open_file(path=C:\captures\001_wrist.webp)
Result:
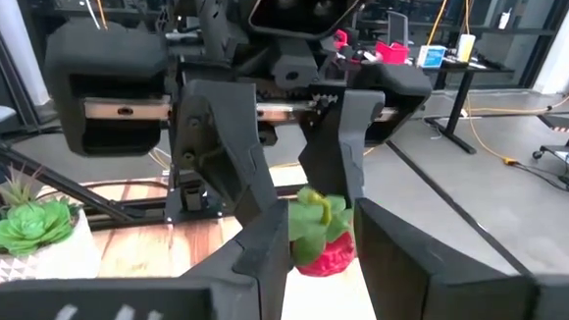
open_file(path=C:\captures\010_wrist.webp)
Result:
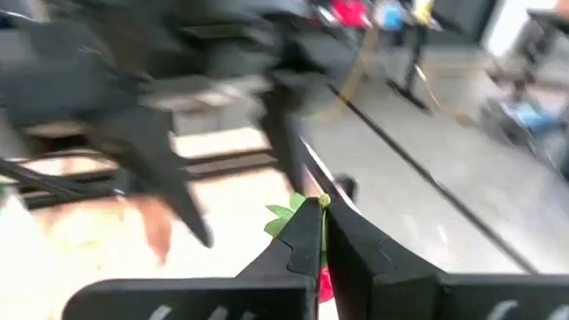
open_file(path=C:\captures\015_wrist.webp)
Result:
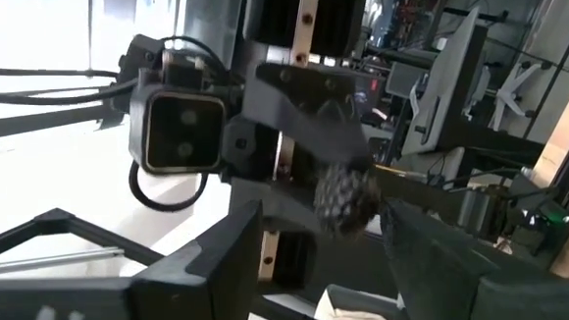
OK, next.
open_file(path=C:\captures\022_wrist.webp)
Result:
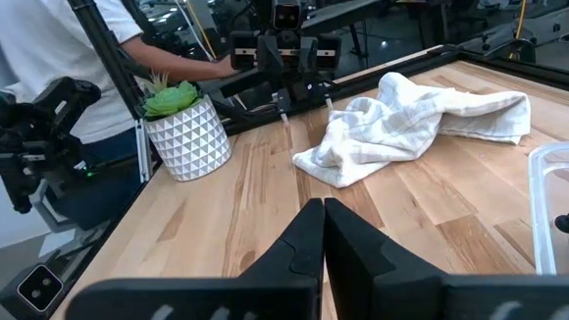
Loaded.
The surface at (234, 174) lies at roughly 0.57 metres from the camera.
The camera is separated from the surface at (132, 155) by 0.82 metres.
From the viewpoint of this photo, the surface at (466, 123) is 0.41 metres away.
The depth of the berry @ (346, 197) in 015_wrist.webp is 0.11 metres.
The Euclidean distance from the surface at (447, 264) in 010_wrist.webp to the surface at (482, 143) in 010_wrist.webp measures 1.64 metres.
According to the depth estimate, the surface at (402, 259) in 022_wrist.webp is 0.06 metres from the camera.
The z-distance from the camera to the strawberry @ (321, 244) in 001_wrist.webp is 0.14 metres.
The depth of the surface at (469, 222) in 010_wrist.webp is 1.95 metres.
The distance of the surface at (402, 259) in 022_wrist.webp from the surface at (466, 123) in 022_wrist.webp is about 0.42 metres.
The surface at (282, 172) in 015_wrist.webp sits 0.18 metres from the camera.
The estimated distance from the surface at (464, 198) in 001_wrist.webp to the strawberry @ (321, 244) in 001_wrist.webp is 2.69 metres.
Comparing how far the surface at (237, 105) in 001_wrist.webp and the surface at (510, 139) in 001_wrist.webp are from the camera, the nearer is the surface at (237, 105) in 001_wrist.webp.
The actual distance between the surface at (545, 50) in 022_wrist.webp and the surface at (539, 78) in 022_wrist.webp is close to 3.28 metres.
